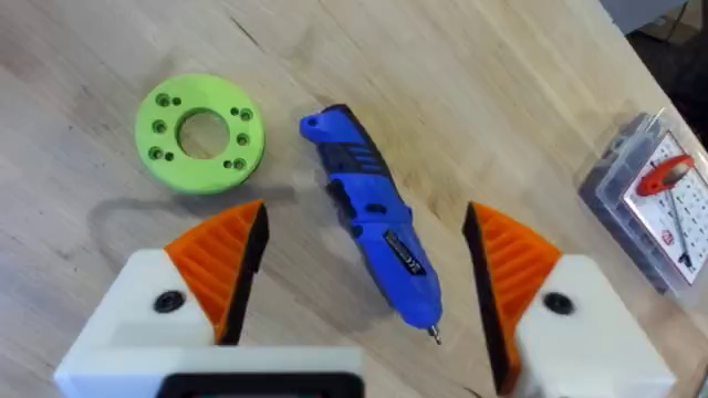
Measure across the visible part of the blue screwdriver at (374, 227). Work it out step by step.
True size: about 5.2 cm
Endpoints: (353, 239), (411, 208)
Size in pixels = sqrt((411 - 353)^2 + (239 - 208)^2) = 66 px
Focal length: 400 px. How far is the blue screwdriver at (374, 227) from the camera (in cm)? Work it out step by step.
Depth = focal length * true size / size in pixels = 400 * 5.2 / 66 = 31.5 cm
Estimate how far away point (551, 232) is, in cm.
43.0
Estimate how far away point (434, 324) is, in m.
0.326
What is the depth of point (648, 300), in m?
0.477
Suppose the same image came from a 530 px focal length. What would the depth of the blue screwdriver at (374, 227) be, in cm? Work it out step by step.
Depth = focal length * true size / size in pixels = 530 * 5.2 / 66 = 41.8 cm
